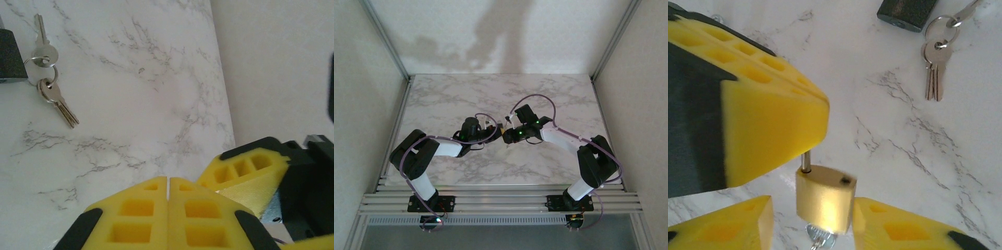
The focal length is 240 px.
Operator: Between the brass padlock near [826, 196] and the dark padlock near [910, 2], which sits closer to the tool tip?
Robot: The brass padlock
